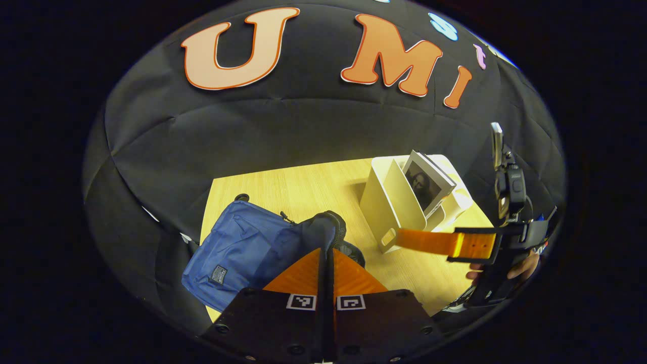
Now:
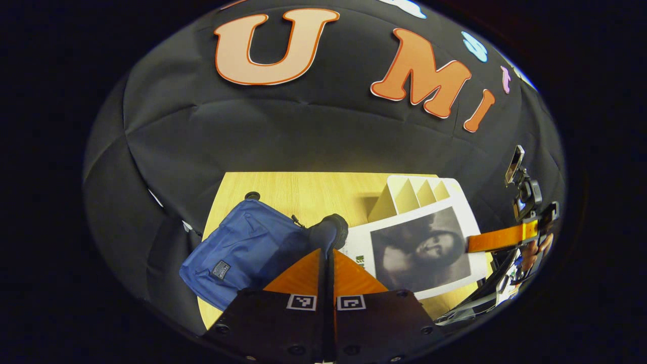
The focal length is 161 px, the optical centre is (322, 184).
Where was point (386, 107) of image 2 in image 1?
[361, 92]
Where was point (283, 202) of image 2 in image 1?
[273, 200]
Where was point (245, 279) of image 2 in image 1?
[243, 281]
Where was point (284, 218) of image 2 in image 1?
[273, 215]
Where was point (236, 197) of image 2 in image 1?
[226, 202]
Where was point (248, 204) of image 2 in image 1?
[236, 206]
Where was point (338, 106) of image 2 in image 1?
[311, 97]
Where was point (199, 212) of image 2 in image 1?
[193, 221]
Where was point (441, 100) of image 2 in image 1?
[416, 79]
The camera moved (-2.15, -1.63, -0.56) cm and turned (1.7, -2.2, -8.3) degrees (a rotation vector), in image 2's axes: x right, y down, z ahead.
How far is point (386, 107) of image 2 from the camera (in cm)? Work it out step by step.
In image 1: (361, 92)
Lens distortion: too large to triangulate
Estimated depth ≈ 40.8 cm
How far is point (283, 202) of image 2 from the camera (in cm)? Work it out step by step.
In image 1: (273, 200)
Lens distortion: small
Without the rotation = (273, 200) rotated by (-1.7, 2.2, 8.3) degrees = (277, 198)
Disparity in x = 277 - 283 = -6 px, too small to triangulate
Estimated depth ≈ 53.4 cm
